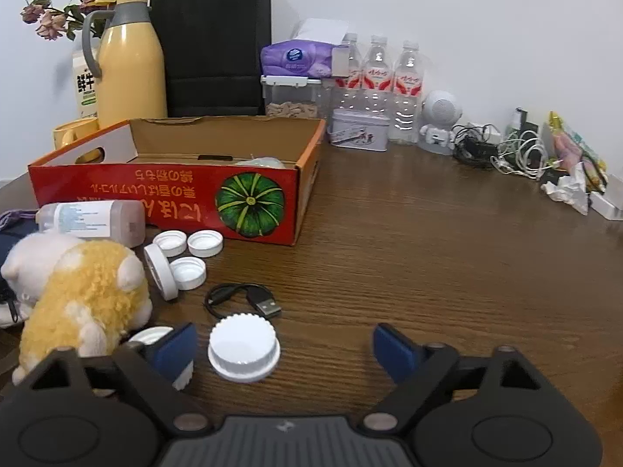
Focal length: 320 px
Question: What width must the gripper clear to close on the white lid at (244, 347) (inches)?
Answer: 1.6

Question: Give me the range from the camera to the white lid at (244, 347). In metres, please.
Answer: 0.169

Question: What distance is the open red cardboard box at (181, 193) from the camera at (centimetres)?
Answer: 26.6

